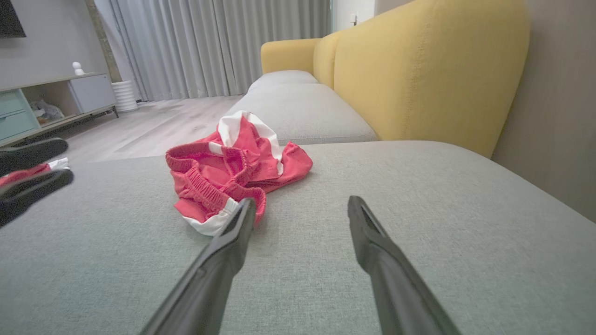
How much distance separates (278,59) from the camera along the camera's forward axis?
2614 mm

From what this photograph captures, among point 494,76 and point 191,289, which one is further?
point 494,76

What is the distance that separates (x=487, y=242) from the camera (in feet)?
0.76

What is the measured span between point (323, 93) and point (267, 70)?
1.86 m

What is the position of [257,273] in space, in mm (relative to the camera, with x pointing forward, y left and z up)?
(213, 38, -81)

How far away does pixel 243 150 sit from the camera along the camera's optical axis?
0.30 m

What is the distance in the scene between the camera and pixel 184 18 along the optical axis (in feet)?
9.95

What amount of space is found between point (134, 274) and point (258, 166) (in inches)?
6.86

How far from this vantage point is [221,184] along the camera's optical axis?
26.7 cm

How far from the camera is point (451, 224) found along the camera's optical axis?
0.831ft

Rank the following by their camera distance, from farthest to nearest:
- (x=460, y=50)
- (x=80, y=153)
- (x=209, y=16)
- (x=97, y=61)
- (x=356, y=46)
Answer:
(x=209, y=16) > (x=97, y=61) > (x=80, y=153) > (x=356, y=46) > (x=460, y=50)

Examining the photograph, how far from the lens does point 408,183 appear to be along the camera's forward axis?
1.072ft

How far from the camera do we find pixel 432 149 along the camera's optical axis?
1.490 ft

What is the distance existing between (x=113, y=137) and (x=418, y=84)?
234.4 cm

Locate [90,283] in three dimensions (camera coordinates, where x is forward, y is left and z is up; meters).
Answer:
(0.209, 0.197, -0.092)

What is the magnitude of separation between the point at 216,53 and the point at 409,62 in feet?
11.31

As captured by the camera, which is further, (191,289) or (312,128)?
(312,128)
